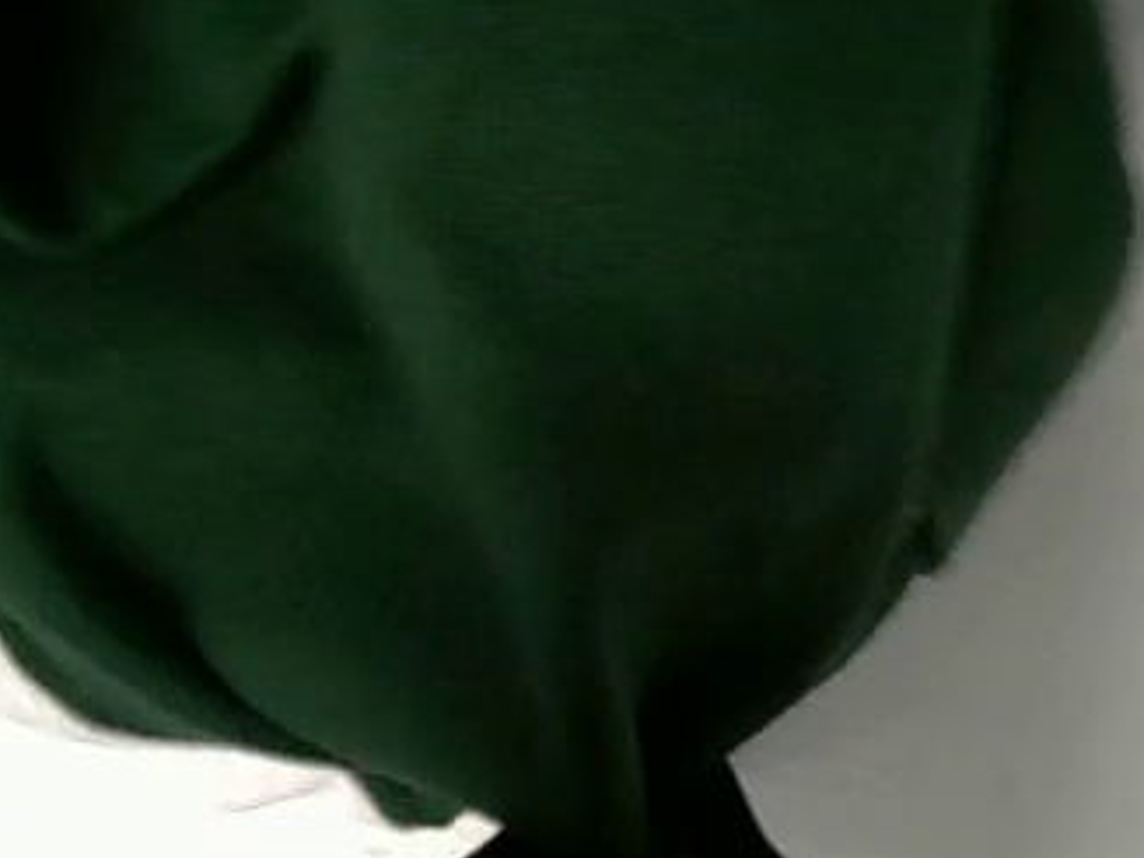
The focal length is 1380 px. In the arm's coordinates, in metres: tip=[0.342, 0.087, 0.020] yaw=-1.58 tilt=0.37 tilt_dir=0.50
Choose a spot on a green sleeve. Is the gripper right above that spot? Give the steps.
Green sleeve: at (467, 260)
Where the gripper would land: (668, 697)
Offset right in the image ≈ -0.011 m
Offset up in the image ≈ 0.058 m
Image right, in the arm's axes = (cos(yaw), sin(yaw)) = (cos(-1.58), sin(-1.58)) = (-0.009, -1.000)
Image up, in the arm's axes = (-sin(yaw), cos(yaw)) = (1.000, -0.009)
Move = offset right · image right + offset up · image up = -0.011 · (-0.009, -1.000) + 0.058 · (1.000, -0.009) = (0.058, 0.010) m
New position = tip + move = (0.342, 0.087) + (0.058, 0.010) = (0.400, 0.097) m
Distance to move = √(0.058² + 0.010²) = 0.059 m
Lined up (within 0.02 m)? 0.059 ≥ 0.02, so no
